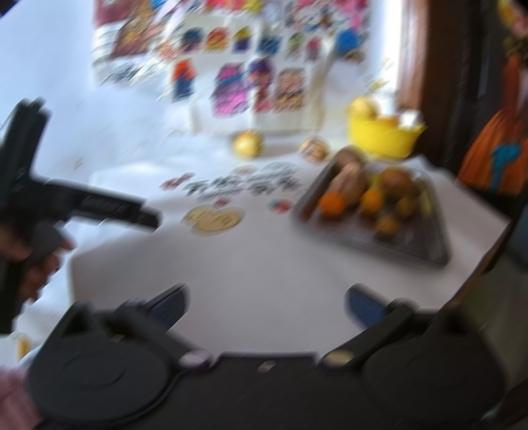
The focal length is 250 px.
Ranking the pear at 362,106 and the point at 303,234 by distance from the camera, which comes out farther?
pear at 362,106

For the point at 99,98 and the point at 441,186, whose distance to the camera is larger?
point at 441,186

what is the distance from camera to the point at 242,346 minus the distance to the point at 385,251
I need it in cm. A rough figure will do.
-7

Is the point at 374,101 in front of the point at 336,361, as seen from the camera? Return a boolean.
False

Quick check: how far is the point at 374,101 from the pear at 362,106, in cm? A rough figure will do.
5

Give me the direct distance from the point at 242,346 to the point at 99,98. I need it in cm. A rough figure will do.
47

